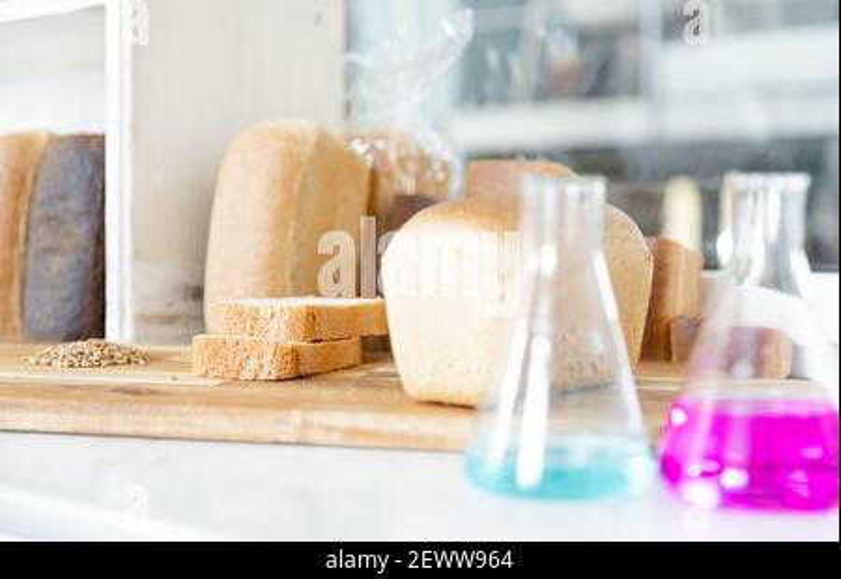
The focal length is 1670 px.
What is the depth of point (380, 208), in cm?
118.3
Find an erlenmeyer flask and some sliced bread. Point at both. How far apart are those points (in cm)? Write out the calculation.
Erlenmeyer flask: at (563, 363), depth ≈ 73.8 cm
Sliced bread: at (270, 357), depth ≈ 95.0 cm
Offset across the image ≈ 14.9 cm
Depth offset = 95.0 - 73.8 = 21.2 cm
Total distance = √(offset across the image² + depth offset²) = √(14.9² + 21.2²) = 25.9 cm
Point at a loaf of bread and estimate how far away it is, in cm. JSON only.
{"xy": [483, 320], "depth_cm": 85.8}
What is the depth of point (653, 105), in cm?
147.0
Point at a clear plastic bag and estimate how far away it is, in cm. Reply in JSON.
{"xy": [404, 118], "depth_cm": 126.6}
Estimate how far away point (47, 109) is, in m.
1.338
